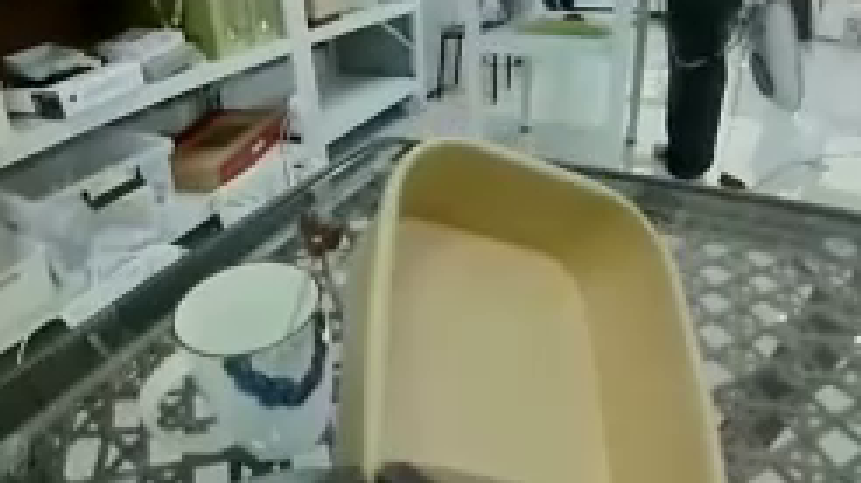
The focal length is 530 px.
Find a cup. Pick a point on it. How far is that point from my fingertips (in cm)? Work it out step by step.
Where the fingertips would meet: at (337, 451), depth ≈ 10.7 cm
Cup: at (253, 351), depth ≈ 23.8 cm
Forward = object depth - fingertip depth = 23.8 - 10.7 = 13.1 cm
Right of the fingertips ≈ -4.7 cm
Down from the fingertips ≈ 1.6 cm
Straight-line distance = √(forward² + right² + down²) = √(13.1² + (-4.7)² + 1.6²) = 14.0 cm
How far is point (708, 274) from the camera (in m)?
0.387
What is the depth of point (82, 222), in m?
1.230
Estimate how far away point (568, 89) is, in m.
3.014
